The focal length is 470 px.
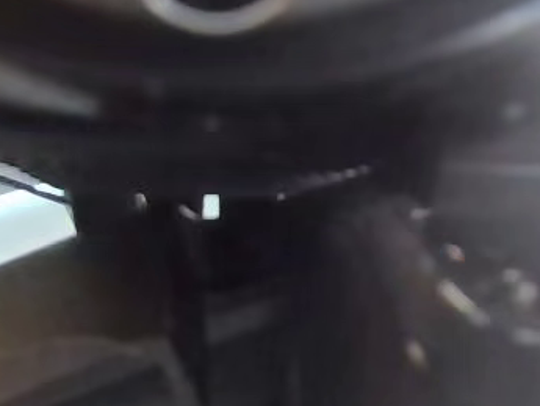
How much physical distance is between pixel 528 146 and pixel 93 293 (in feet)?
0.17

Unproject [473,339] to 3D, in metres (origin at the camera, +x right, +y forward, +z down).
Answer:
(0.019, 0.046, 0.013)

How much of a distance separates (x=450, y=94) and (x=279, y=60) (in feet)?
0.05

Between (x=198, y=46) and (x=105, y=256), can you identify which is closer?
(x=198, y=46)

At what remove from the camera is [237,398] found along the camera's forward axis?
0.07 metres

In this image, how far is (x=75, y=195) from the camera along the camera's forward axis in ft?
0.21

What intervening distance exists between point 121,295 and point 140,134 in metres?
0.02

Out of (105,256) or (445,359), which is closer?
(445,359)

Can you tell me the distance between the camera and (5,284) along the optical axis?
0.07 m

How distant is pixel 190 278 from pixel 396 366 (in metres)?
0.03

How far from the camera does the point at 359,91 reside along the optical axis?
50 millimetres

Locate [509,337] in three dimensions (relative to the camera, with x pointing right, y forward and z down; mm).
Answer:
(22, 45, 13)

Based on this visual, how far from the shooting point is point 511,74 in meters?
0.05

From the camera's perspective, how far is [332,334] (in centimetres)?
5.6

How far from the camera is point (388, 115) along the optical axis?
2.01 inches

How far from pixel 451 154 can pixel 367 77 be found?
1.1 cm

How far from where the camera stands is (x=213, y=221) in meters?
0.07

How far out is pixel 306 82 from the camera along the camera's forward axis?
49 mm

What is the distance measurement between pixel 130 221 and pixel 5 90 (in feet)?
0.10

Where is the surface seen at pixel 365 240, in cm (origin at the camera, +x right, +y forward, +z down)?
(1.0, 5.2, 0.4)
